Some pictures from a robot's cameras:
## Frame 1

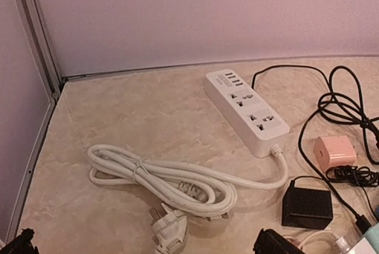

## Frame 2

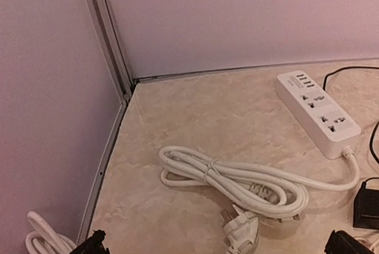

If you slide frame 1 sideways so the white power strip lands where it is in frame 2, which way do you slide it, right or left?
right
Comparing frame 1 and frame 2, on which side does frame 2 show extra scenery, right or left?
left
